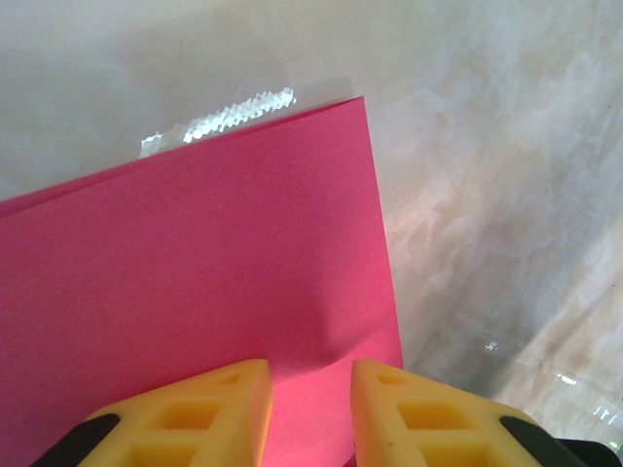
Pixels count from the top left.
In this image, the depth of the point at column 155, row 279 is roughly 72 millimeters.
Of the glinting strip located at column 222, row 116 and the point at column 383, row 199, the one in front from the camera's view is the glinting strip located at column 222, row 116.
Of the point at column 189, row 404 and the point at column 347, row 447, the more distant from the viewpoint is the point at column 347, row 447.
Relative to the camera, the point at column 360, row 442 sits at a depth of 81 millimeters.
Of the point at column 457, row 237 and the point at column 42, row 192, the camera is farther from the point at column 457, row 237.
